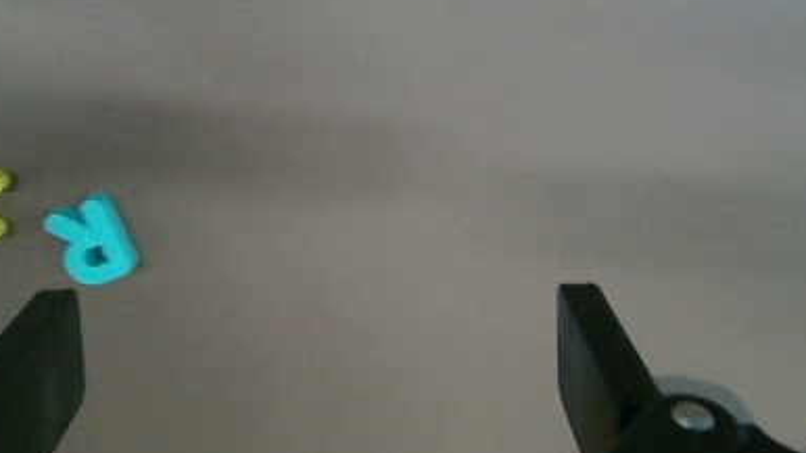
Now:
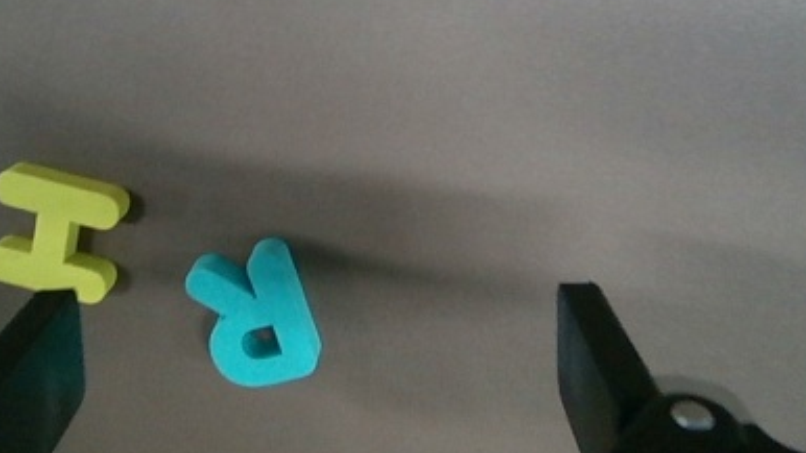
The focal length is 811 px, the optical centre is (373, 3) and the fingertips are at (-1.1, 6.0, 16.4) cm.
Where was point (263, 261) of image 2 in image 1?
[91, 206]
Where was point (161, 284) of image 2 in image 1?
[35, 228]
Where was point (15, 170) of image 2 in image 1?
out of view
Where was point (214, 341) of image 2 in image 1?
[65, 258]
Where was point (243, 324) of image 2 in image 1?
[82, 246]
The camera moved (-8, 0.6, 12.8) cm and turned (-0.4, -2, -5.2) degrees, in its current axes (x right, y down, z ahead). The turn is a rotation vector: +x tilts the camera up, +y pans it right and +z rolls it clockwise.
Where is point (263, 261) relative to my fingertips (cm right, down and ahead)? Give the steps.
In image 1: (91, 206)
Lens distortion: small
With the camera's turn undone = (91, 206) rotated by (0.4, 2, 5.2) degrees = (106, 173)
Parallax in x = 106 − 263 = -157 px
Pixels from centre = 106 − 373 = -267 px
Depth = (focal length × move right − pixels from centre × move ahead) ÷ parallax = (811 × (-8) − (-267) × 12.8) ÷ (-157) = (-6488 − (-3417.6)) ÷ (-157) = -3070.4 ÷ (-157) = 19.6 cm
Right of the camera = (x − centre x) × depth ÷ focal length = (263 − 373) × 19.6 ÷ 811 = -2.7 cm
Down from the camera = (y − centre y) × depth ÷ focal length = (261 − 3) × 19.6 ÷ 811 = 6.2 cm
From the fingertips = (right, down, depth) − fingertips = (-2.7, 6.2, 19.6) − (-1.1, 6.0, 16.4) = (-1.6, 0.2, 3.2) cm
Is that point where the fingertips would close? no
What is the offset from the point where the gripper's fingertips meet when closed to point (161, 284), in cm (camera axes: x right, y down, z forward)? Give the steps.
In image 1: (35, 228)
Lens distortion: small
With the camera's turn undone = (35, 228) rotated by (0.4, 2, 5.2) degrees = (50, 189)
Parallax in x = 50 − 161 = -111 px
Pixels from centre = 50 − 373 = -323 px
Depth = (focal length × move right − pixels from centre × move ahead) ÷ parallax = (811 × (-8) − (-323) × 12.8) ÷ (-111) = (-6488 − (-4134.4)) ÷ (-111) = -2353.6 ÷ (-111) = 21.2 cm
Right of the camera = (x − centre x) × depth ÷ focal length = (161 − 373) × 21.2 ÷ 811 = -5.5 cm
Down from the camera = (y − centre y) × depth ÷ focal length = (284 − 3) × 21.2 ÷ 811 = 7.3 cm
From the fingertips = (right, down, depth) − fingertips = (-5.5, 7.3, 21.2) − (-1.1, 6.0, 16.4) = (-4.4, 1.3, 4.8) cm
Is that point where the fingertips would close? no
